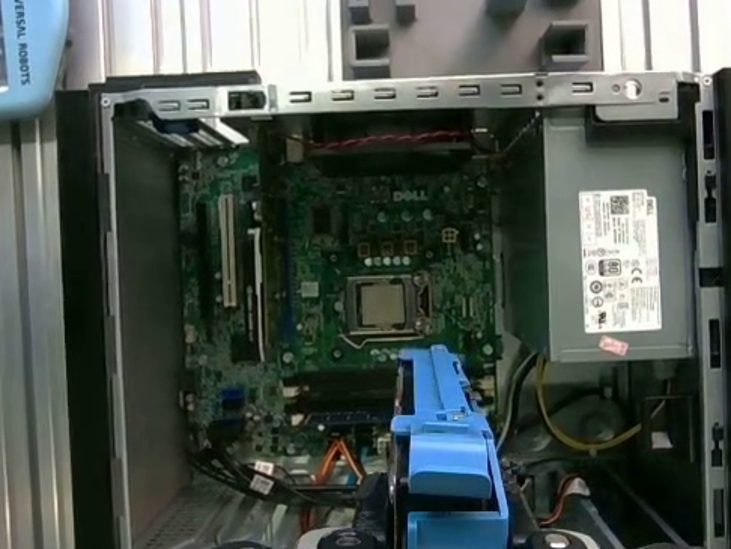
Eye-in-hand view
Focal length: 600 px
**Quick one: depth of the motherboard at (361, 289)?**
I'd say 0.462 m.

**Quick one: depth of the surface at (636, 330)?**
I'd say 0.317 m.

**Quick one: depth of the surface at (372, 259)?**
I'd say 0.461 m.

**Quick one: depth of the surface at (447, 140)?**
I'd say 0.322 m.

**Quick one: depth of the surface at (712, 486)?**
I'd say 0.308 m.

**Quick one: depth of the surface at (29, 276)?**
I'd say 0.498 m.

